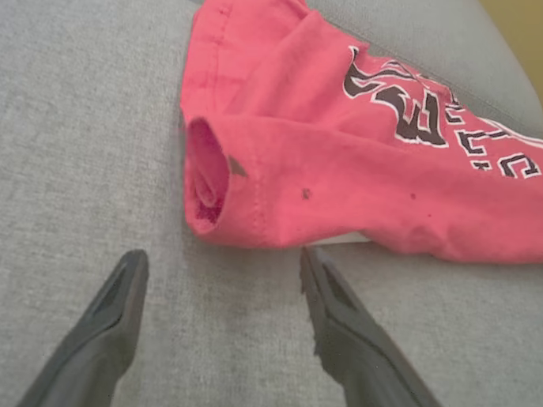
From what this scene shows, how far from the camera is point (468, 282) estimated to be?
18.7cm

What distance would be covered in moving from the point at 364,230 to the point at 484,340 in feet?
0.251

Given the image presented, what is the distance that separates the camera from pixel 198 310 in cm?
11.8

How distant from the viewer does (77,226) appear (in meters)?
0.114

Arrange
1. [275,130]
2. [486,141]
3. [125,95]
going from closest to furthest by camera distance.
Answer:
[275,130]
[125,95]
[486,141]

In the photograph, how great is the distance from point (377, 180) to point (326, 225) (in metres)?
0.036

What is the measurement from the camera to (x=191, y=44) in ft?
0.605

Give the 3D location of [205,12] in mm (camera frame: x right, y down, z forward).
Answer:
(-35, -102, 201)

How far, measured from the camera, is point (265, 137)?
12.7 centimetres

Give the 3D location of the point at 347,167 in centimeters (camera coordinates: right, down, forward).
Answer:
(2.8, -1.4, 15.1)

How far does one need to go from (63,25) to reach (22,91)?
0.049 metres

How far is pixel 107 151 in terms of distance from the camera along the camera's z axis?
134mm

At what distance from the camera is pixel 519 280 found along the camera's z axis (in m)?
0.207

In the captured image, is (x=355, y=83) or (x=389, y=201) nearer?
(x=389, y=201)

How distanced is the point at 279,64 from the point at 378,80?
7.4 centimetres

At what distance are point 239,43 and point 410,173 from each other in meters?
0.103

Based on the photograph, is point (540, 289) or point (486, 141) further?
point (486, 141)

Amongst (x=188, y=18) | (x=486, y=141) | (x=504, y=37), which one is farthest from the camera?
(x=504, y=37)

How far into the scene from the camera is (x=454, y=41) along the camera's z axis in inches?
20.13

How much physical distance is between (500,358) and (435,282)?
1.53 inches

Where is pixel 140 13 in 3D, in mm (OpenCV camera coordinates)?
(-68, -99, 192)

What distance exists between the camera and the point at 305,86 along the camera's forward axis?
181 millimetres

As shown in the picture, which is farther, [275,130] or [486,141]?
[486,141]
